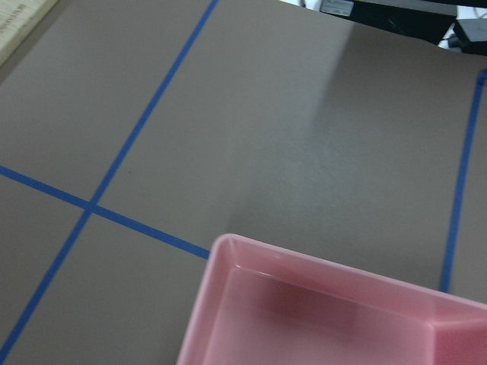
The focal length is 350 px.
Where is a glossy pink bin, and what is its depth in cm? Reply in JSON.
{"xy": [278, 306], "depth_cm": 37.4}
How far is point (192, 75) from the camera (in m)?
0.492
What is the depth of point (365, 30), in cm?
52.5
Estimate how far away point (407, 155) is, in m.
0.447
